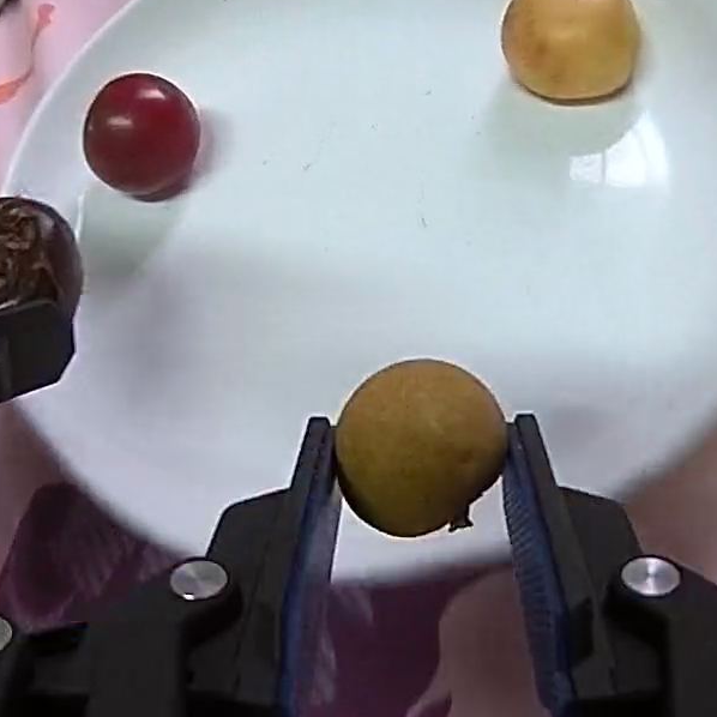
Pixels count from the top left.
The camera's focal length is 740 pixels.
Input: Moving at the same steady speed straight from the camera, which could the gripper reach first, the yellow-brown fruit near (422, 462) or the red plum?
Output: the yellow-brown fruit
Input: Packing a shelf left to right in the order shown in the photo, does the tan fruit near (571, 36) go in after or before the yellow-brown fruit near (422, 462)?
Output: after
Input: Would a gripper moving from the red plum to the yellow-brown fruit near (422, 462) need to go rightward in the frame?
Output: yes
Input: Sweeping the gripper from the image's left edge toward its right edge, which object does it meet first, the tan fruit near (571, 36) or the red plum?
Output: the red plum
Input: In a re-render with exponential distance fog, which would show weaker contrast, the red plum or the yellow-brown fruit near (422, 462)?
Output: the red plum
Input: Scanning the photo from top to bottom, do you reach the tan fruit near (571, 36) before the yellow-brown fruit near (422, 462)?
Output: yes
